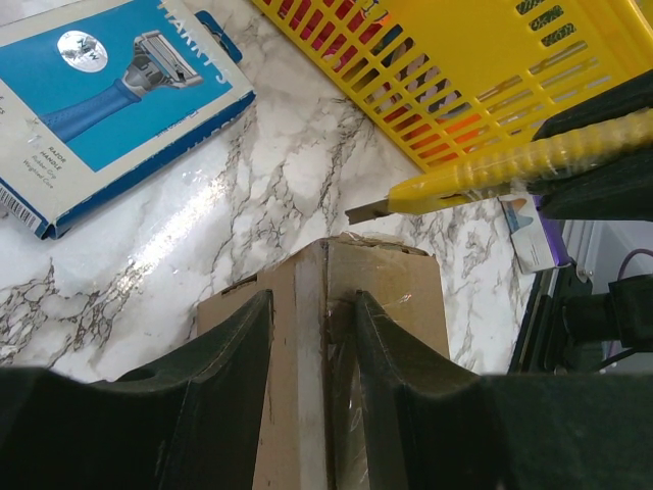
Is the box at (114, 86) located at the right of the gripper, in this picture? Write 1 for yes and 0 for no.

0

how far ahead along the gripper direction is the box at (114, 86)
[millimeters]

roughly 185 millimeters

